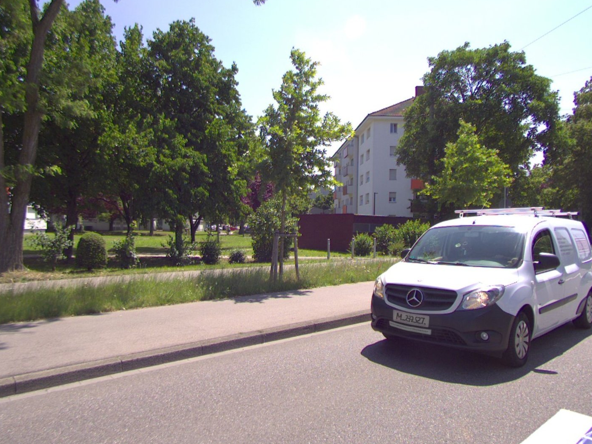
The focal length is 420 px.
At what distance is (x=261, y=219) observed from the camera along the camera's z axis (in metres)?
17.0

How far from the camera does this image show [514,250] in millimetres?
6446

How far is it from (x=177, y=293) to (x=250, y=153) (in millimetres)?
4640

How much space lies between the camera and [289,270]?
11436mm

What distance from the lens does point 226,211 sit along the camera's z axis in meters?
17.1

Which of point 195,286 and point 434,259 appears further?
point 195,286

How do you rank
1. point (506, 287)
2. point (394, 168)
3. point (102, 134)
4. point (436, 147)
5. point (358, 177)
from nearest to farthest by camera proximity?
point (506, 287), point (102, 134), point (436, 147), point (394, 168), point (358, 177)

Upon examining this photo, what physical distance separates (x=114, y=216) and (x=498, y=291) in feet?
93.7

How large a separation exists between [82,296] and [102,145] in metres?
7.42

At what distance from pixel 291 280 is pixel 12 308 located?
18.7ft

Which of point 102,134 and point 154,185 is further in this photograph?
point 154,185

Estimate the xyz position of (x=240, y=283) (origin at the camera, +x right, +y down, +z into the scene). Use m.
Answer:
(-1.18, 1.26, 8.76)

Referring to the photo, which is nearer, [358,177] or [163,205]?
[163,205]

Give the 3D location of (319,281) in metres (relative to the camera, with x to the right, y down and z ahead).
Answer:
(0.55, 1.41, 10.32)

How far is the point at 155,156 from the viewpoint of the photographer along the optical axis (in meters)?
15.1

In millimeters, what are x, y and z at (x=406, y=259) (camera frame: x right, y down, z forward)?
(1610, 535, 6325)

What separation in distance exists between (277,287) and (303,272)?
1.61m

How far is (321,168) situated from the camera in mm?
10915

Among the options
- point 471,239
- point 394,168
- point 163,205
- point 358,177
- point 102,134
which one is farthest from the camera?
point 358,177

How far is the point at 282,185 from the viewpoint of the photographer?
31.5 feet

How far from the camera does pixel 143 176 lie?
1523cm

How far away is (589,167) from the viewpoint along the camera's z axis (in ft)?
141

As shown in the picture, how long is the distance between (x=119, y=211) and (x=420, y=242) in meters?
23.3
